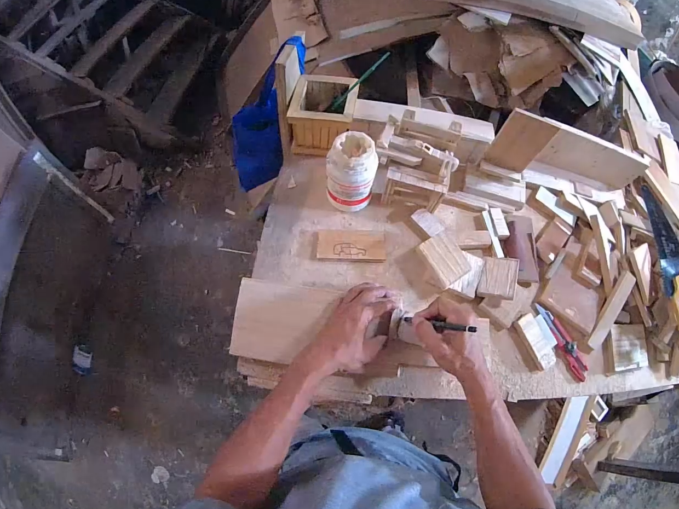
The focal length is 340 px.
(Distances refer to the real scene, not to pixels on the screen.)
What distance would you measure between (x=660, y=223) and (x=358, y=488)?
2.601 feet

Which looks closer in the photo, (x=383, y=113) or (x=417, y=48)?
(x=383, y=113)

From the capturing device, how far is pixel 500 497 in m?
0.30

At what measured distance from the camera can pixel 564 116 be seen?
1.01 meters

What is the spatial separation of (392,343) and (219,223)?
4.214 feet

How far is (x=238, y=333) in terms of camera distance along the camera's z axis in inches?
19.25

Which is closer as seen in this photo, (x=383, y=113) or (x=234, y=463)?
(x=234, y=463)

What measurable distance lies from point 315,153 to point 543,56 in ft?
2.42

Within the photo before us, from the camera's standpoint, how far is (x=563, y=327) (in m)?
0.49

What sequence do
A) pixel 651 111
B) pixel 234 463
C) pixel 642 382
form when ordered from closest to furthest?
pixel 234 463
pixel 642 382
pixel 651 111

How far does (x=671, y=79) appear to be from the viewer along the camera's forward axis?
2.337 feet

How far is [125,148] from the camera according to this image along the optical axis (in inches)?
62.70

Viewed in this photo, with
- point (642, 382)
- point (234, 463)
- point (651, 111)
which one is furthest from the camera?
point (651, 111)

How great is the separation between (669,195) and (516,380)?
0.70 meters

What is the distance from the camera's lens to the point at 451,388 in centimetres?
47.8

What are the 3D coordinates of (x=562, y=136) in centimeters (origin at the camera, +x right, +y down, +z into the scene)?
(44.5, -25.2, 55.0)

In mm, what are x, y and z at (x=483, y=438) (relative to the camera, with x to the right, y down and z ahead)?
(173, 238, 355)

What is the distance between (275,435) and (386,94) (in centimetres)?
104.3

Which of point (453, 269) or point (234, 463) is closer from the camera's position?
point (234, 463)

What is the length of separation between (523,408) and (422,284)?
125.0 cm

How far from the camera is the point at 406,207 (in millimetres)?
584

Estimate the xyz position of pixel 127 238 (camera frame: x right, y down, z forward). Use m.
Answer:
(-1.119, -0.084, 1.496)

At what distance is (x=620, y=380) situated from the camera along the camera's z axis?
0.46 metres
